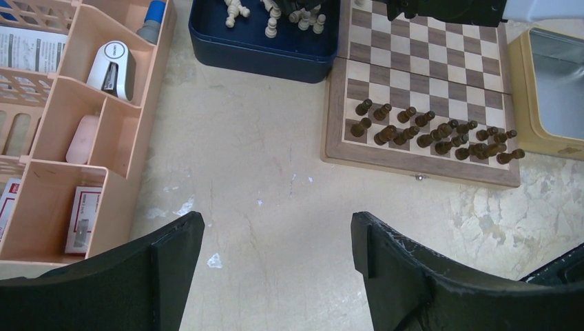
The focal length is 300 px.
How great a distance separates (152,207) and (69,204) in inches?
3.14

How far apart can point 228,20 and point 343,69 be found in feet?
0.563

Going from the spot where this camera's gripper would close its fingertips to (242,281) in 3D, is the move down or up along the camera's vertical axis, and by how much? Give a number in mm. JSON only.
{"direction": "down", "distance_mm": 105}

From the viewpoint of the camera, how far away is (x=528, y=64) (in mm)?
438

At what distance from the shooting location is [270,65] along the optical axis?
0.383 meters

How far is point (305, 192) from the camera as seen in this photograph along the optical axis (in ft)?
1.244

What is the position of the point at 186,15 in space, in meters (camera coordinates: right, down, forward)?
(-0.151, -0.211, 0.406)

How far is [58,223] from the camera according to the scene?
0.297 metres

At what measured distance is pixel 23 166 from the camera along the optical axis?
27.7cm

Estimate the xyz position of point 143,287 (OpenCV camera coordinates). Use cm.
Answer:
(-4.6, 3.6, 8.8)

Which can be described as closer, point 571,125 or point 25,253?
point 25,253

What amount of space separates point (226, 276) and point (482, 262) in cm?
34.3

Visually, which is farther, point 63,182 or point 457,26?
point 457,26

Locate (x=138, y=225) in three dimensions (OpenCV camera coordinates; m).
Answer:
(-0.179, 0.065, 0.333)

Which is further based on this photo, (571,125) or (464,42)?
(571,125)

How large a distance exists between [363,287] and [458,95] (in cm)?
30.4

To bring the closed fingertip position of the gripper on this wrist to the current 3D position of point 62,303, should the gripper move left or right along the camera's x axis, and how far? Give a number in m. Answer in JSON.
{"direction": "left", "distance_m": 0.038}

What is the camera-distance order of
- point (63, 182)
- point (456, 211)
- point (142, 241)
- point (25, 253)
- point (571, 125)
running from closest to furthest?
point (142, 241) → point (25, 253) → point (63, 182) → point (456, 211) → point (571, 125)

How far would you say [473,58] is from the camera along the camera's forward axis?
1.486 feet

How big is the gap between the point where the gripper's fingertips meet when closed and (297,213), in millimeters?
225

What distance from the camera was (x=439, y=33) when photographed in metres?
0.452

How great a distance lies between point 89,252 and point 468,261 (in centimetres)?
43.9

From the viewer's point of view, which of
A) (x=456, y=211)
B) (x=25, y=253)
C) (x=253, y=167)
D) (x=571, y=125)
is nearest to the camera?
(x=25, y=253)

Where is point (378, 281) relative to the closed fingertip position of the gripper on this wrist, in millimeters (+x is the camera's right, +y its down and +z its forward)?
(39, 18, -37)

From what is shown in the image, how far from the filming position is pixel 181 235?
118 millimetres

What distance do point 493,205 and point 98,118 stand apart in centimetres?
52.1

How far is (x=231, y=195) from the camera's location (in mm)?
361
